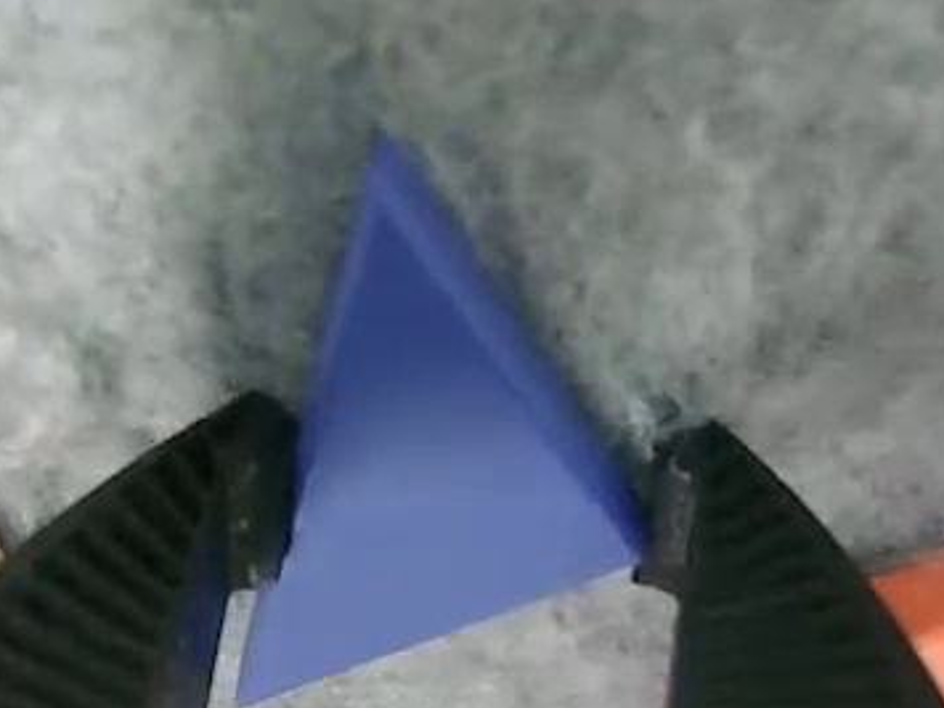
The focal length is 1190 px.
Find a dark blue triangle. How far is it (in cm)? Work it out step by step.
Location: (462, 497)
Opposite edges: (302, 418), (634, 502)
Size in pixels = √((634 − 302)² + (502 − 418)²) = 342 px
True size ≈ 3.3 cm
Depth = focal length × true size ÷ size in pixels = 1190 × 3.3 ÷ 342 = 11.5 cm
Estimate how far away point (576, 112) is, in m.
0.097
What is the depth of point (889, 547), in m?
0.127
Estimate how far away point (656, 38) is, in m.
0.094
